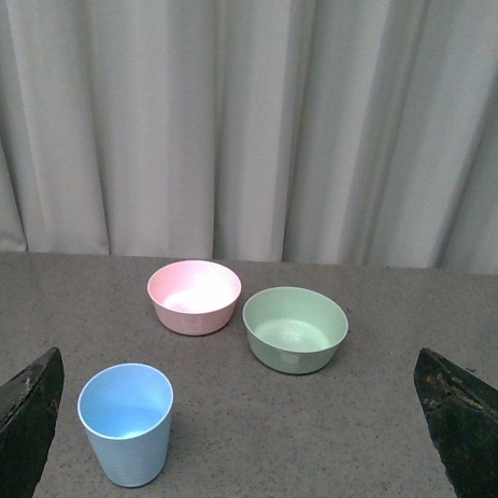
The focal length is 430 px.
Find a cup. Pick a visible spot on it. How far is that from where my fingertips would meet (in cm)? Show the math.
Where the fingertips would meet: pixel (229, 359), depth ≈ 10.0 cm
Cup: pixel (126, 400), depth ≈ 39.2 cm
Ahead = object depth - fingertip depth = 39.2 - 10.0 = 29.2 cm
Right of the fingertips ≈ -7.1 cm
Down from the fingertips ≈ 10.3 cm
Straight-line distance = √(ahead² + right² + down²) = √(29.2² + (-7.1)² + 10.3²) = 31.8 cm
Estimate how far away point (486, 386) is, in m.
0.084
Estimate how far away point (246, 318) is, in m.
0.513
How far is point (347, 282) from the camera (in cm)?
64.1
